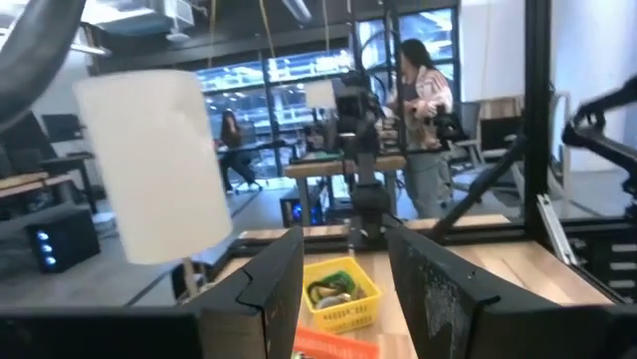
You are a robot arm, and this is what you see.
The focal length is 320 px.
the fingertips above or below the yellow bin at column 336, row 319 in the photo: above
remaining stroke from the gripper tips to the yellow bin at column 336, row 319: 0.301m
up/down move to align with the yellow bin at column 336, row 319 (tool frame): 0.316m down
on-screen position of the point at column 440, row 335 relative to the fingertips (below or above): below
